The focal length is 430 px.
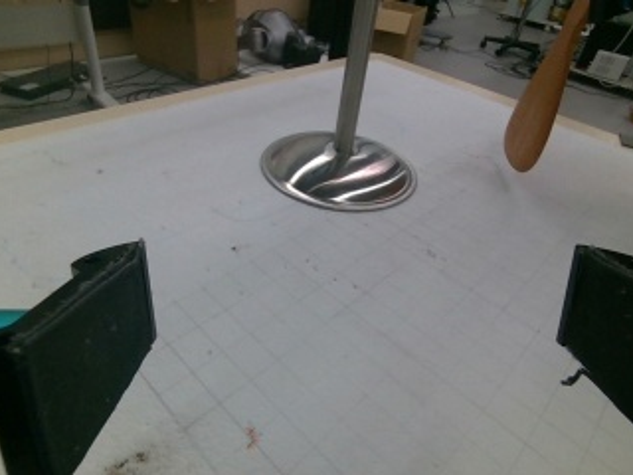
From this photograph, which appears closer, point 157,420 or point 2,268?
point 157,420

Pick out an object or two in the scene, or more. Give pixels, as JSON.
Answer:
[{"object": "spatula", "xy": [542, 94]}]

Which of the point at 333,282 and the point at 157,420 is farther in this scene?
the point at 333,282

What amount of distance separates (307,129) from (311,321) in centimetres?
27.5

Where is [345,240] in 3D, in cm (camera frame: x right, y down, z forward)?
(2.2, 0.2, 33.0)

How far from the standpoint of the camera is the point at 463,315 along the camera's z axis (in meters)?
0.28

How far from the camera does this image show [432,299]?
0.949 ft

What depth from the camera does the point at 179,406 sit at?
0.21 m

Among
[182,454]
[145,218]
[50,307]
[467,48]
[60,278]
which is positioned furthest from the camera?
[467,48]

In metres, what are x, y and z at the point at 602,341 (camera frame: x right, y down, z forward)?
(0.054, 0.020, 0.082)

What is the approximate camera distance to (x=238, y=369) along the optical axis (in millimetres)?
232

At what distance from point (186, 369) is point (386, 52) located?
2.75 meters

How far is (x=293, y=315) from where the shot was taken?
0.872ft

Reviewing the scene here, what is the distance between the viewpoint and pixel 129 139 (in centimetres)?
41.9

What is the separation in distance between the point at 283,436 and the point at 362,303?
0.10m

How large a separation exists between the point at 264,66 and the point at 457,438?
257.7cm

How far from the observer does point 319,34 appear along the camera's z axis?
9.764 ft

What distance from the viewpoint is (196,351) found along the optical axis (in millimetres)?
238
